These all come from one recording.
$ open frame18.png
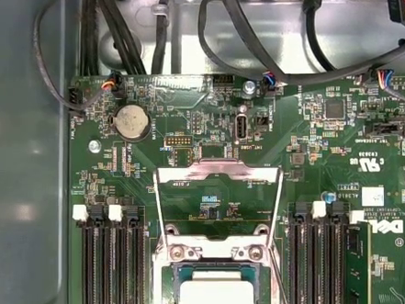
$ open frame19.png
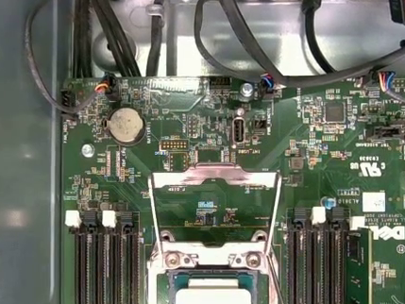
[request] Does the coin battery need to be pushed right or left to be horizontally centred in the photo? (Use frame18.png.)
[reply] right
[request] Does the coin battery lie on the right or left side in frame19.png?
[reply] left
